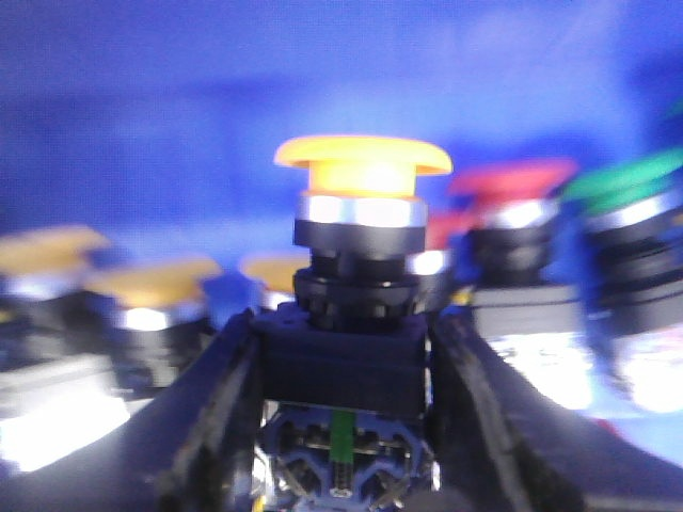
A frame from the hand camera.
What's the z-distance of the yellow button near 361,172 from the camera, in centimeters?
It's about 10.9 centimeters away.
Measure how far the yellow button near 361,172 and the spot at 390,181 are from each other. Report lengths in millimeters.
Approximately 6 millimeters.
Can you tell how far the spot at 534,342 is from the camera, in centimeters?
Roughly 18.3 centimeters.
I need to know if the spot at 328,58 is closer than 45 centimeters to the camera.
Yes
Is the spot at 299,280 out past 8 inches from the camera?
No
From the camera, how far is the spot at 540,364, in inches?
Depth: 7.2 inches.
